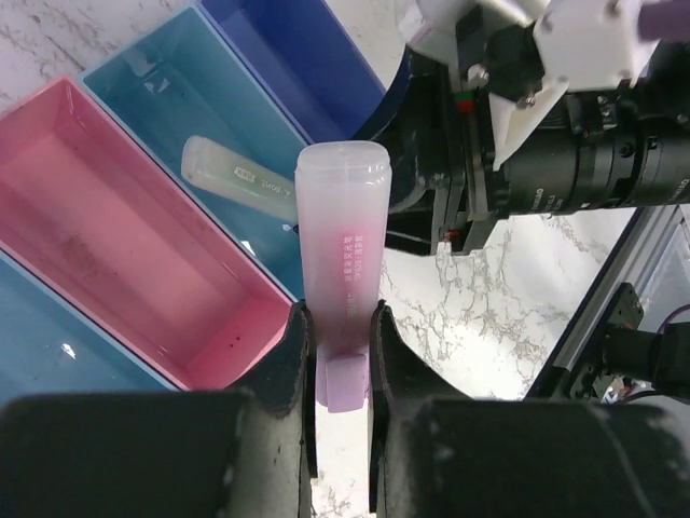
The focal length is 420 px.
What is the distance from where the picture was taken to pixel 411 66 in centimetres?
16.7

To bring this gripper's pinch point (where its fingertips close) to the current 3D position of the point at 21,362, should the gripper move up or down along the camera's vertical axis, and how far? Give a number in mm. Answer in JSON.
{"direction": "down", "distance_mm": 39}

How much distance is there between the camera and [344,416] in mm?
359

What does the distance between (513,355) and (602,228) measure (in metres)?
0.24

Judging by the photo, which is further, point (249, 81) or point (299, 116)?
point (299, 116)

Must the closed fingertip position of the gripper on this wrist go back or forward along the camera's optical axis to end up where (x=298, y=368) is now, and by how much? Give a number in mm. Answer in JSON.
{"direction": "back", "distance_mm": 56}

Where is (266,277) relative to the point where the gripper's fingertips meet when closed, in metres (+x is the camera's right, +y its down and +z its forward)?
(-0.047, -0.009, 0.094)

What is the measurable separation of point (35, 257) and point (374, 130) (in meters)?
0.20

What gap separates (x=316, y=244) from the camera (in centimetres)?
11.4

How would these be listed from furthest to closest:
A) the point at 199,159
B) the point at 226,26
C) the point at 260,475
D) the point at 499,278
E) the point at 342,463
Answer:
the point at 499,278 > the point at 342,463 > the point at 226,26 > the point at 199,159 > the point at 260,475

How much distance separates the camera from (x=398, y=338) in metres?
0.11

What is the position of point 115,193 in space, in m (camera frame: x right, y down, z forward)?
(-0.147, -0.042, 0.263)

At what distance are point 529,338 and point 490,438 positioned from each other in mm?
497

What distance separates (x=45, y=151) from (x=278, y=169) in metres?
0.14

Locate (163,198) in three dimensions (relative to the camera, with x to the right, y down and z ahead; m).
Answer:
(-0.113, -0.038, 0.254)

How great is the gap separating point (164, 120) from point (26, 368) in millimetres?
171

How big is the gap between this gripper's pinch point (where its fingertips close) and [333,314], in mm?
19

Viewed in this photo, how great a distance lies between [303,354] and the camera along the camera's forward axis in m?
0.10

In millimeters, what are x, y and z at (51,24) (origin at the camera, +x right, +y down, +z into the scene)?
(-177, -139, 247)

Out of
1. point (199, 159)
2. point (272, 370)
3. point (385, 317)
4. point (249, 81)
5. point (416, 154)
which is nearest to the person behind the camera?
point (272, 370)

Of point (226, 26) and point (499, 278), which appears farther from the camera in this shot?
point (499, 278)

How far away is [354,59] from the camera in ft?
0.92

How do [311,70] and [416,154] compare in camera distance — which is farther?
[311,70]

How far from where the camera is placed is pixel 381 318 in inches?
4.98

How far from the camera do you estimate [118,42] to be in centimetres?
26.5

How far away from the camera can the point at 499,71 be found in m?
0.12
